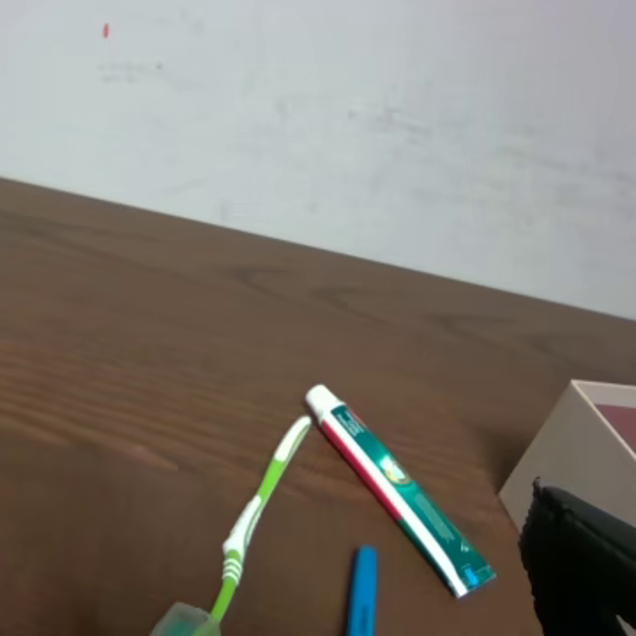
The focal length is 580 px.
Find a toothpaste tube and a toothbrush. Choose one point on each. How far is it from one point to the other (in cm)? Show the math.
Toothpaste tube: pixel (453, 555), depth ≈ 29.4 cm
Toothbrush: pixel (237, 545), depth ≈ 27.7 cm
Gap in the image plane ≈ 11.2 cm
Depth gap = 29.4 - 27.7 = 1.7 cm
Straight-line distance = sqrt(gap in the image plane^2 + depth gap^2) = sqrt(11.2^2 + 1.7^2) = 11.3 cm
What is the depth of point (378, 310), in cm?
52.8
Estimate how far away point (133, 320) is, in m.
0.438
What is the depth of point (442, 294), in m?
0.585
